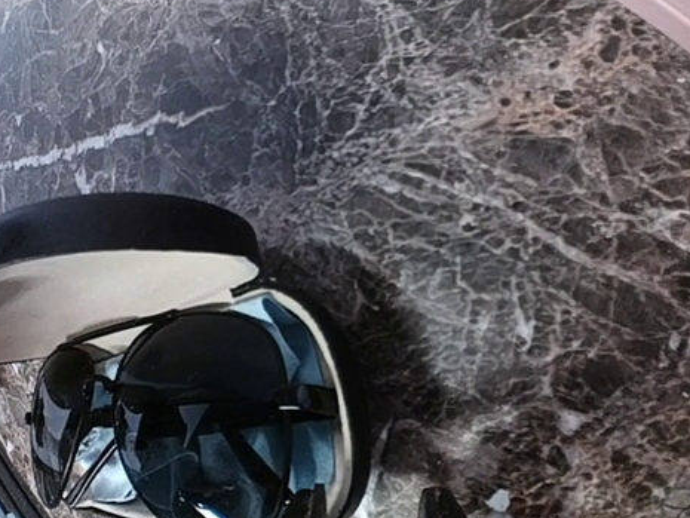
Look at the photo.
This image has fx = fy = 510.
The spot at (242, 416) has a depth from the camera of 10.9 centimeters.
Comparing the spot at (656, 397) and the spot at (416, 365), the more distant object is the spot at (416, 365).
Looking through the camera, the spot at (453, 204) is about 10.3 centimeters away.
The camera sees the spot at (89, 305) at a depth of 12.2 centimeters.
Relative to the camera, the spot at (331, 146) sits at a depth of 11.9 centimeters.
